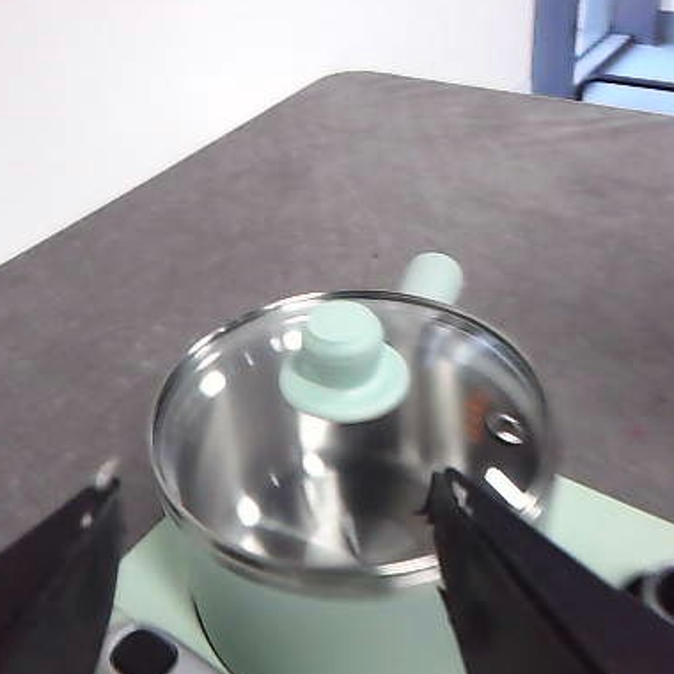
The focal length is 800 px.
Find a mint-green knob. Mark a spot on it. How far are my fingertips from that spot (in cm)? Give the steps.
Where the fingertips would meet: pixel (284, 497), depth ≈ 12.3 cm
Mint-green knob: pixel (344, 375), depth ≈ 29.8 cm
Forward = object depth - fingertip depth = 29.8 - 12.3 = 17.5 cm
Right of the fingertips ≈ 2.4 cm
Down from the fingertips ≈ -0.3 cm
Distance = √(forward² + right² + down²) = √(17.5² + 2.4² + (-0.3)²) = 17.7 cm
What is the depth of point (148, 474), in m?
0.507
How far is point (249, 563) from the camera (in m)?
0.270
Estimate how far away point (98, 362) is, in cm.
60.5
